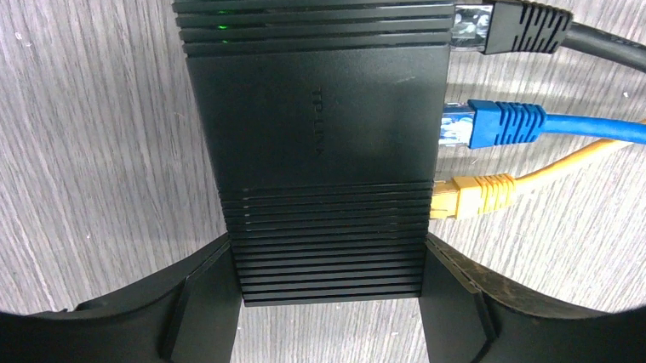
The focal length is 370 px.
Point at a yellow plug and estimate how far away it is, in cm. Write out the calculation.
Location: (469, 197)
Endpoints: (471, 177), (474, 215)
Size in the image = sqrt((474 - 471)^2 + (215 - 177)^2) = 38 px
Physical size: about 1.4 cm
Distance = focal length * physical size / size in the image = 370 * 1.4 / 38 = 13.6 cm
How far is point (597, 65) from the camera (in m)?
0.13
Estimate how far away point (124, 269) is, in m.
0.15
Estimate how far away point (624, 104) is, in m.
0.14
